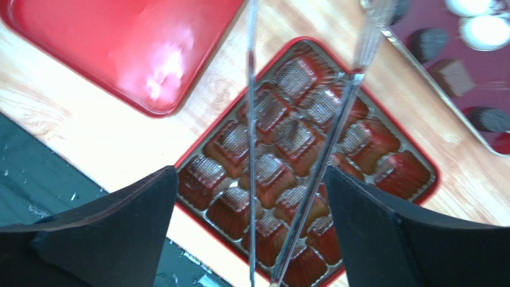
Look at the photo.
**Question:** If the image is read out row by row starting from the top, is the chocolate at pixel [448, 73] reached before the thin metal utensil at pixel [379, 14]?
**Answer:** No.

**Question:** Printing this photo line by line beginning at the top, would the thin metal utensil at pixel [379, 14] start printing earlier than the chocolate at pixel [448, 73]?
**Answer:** Yes.

